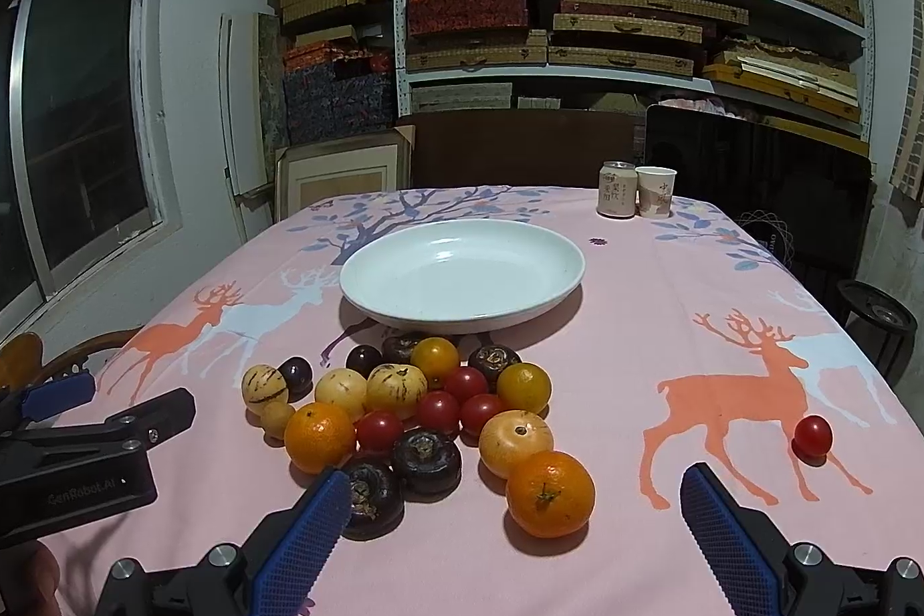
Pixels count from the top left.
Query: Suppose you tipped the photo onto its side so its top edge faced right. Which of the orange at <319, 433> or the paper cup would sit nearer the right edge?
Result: the paper cup
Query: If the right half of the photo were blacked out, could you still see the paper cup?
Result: no
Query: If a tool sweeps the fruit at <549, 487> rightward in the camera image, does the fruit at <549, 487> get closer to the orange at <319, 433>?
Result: no
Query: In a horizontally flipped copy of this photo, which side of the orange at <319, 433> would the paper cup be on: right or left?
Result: left
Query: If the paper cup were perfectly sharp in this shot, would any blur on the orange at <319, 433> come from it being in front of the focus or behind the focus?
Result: in front of the focus
